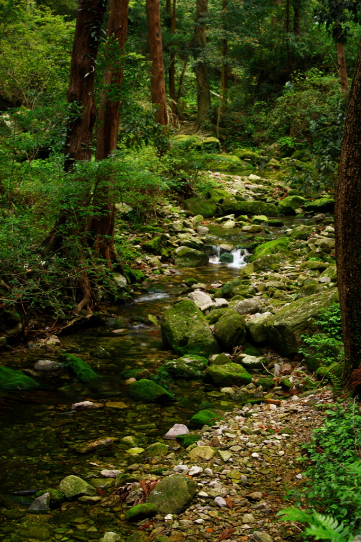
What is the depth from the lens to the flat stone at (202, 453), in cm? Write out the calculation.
Edge pixels: (188, 453), (216, 453)
Physical size across the line of sight ~ 22.3 cm
Size in the image = 216 - 188 = 28 px
Focal length ~ 460 px
Depth = focal length * physical size / size in the image = 460 * 22.3 / 28 = 366.4 cm
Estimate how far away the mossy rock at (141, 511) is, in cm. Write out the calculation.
Edge pixels: (125, 515), (157, 508)
Physical size across the line of sight ~ 21.5 cm
Size in the image = sqrt((157 - 125)**2 + (515 - 508)**2) = 33 px
Depth = focal length * physical size / size in the image = 460 * 21.5 / 33 = 299.7 cm
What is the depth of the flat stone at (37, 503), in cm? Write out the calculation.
Edge pixels: (28, 509), (50, 509)
Physical size across the line of sight ~ 14.5 cm
Size in the image = 50 - 28 = 22 px
Depth = focal length * physical size / size in the image = 460 * 14.5 / 22 = 303.2 cm
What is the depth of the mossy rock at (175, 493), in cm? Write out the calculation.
Edge pixels: (189, 477), (159, 512)
Physical size across the line of sight ~ 30.5 cm
Size in the image = sqrt((189 - 159)**2 + (512 - 477)**2) = 46 px
Depth = focal length * physical size / size in the image = 460 * 30.5 / 46 = 305.0 cm
